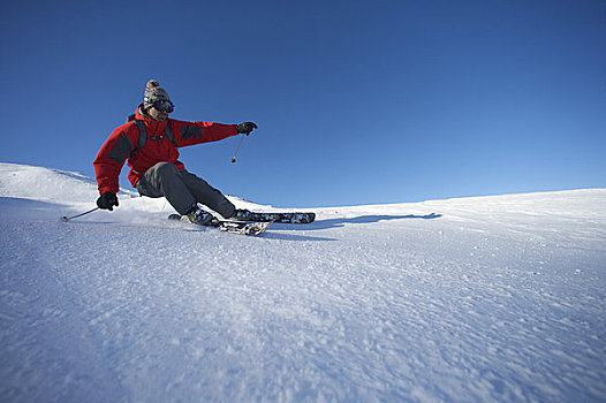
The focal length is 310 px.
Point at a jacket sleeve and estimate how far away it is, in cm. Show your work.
Position in the image: (113, 159)
Endpoints: (100, 194), (127, 123)
Apparent span = sqrt((127 - 100)**2 + (194 - 123)**2) = 76 px
Real span ~ 57.4 cm
Depth = focal length * real span / apparent span = 310 * 57.4 / 76 = 234.1 cm
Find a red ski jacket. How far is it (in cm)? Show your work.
Position in the image: (151, 147)
Endpoints: (95, 167), (236, 124)
Apparent span = sqrt((236 - 95)**2 + (167 - 124)**2) = 147 px
Real span ~ 125.3 cm
Depth = focal length * real span / apparent span = 310 * 125.3 / 147 = 264.2 cm
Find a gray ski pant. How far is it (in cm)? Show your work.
Position in the image: (182, 190)
Endpoints: (143, 175), (234, 208)
Apparent span = sqrt((234 - 143)**2 + (208 - 175)**2) = 97 px
Real span ~ 77.2 cm
Depth = focal length * real span / apparent span = 310 * 77.2 / 97 = 246.7 cm
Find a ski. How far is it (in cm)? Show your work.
Position in the image: (230, 226)
Endpoints: (168, 218), (265, 229)
Apparent span = sqrt((265 - 168)**2 + (229 - 218)**2) = 98 px
Real span ~ 67.0 cm
Depth = focal length * real span / apparent span = 310 * 67.0 / 98 = 211.9 cm
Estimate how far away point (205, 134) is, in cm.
314.3
